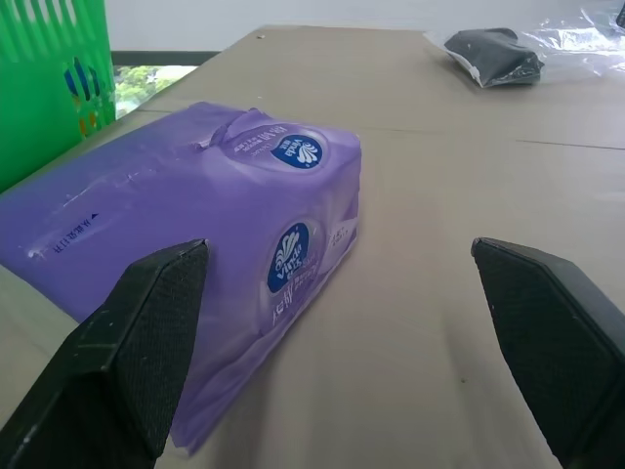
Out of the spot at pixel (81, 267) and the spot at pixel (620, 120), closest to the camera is the spot at pixel (81, 267).
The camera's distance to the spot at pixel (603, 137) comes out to 11.7in.
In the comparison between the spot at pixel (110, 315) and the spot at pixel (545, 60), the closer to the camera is the spot at pixel (110, 315).
